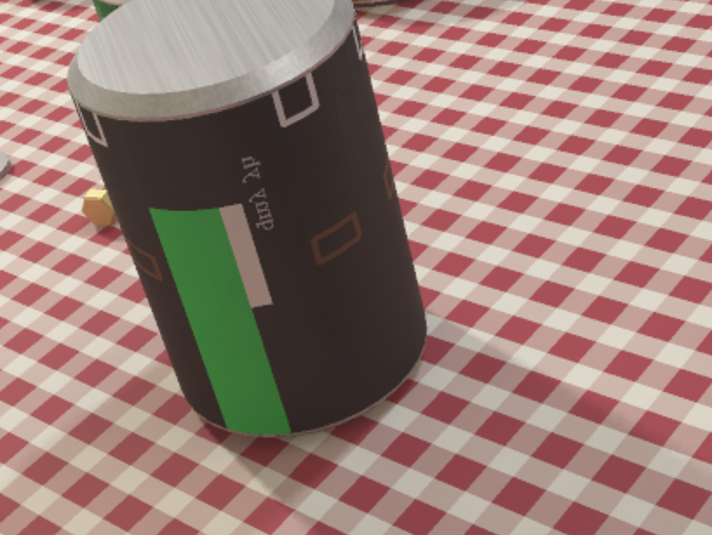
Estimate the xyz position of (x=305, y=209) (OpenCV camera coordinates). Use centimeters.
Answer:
(-1.2, -1.4, 33.6)

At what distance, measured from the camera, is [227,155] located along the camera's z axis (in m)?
0.32

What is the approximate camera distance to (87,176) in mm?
520

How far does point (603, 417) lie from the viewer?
0.36 meters

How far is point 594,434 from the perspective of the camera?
35.7 centimetres

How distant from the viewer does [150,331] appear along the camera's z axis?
1.420 feet

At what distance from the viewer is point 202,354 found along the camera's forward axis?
36.4 centimetres

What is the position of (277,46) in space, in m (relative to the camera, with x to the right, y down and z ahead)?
(-0.018, -0.052, 0.325)

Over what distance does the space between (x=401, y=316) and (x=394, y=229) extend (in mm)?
25

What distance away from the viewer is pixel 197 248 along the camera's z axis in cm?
33.9

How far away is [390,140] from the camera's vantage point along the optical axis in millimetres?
495

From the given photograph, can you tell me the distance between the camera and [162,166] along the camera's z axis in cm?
32.6

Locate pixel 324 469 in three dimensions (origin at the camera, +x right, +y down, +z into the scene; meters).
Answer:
(-0.008, 0.053, 0.367)
